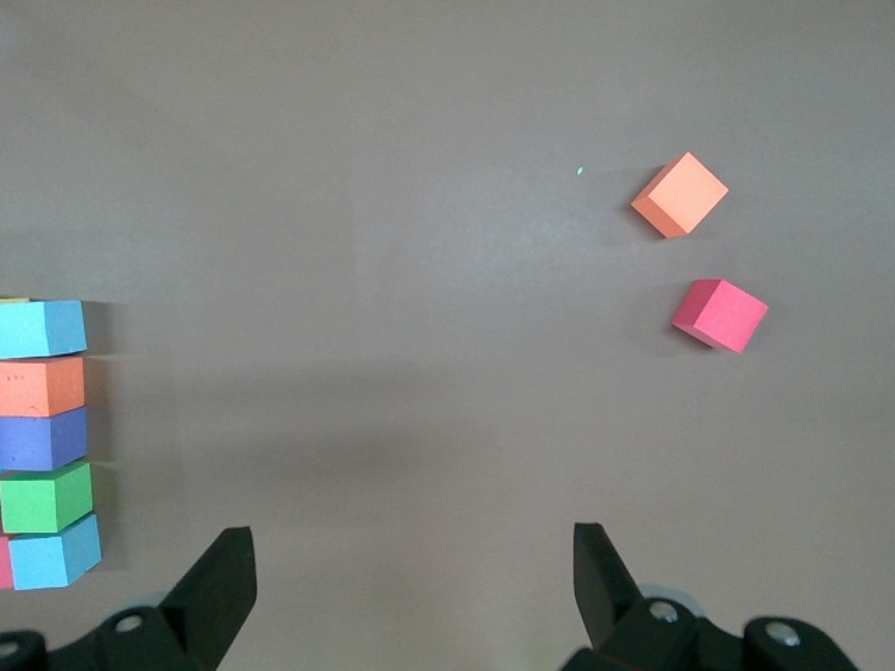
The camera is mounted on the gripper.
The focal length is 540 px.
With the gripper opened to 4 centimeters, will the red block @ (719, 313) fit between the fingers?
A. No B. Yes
A

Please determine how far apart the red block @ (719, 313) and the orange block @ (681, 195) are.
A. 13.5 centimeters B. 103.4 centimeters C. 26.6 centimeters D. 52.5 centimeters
A

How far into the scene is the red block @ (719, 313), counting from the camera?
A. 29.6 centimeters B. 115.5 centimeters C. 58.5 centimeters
C

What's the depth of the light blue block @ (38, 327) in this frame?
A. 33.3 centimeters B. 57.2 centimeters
B

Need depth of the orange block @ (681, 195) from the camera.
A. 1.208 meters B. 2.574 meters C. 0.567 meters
C

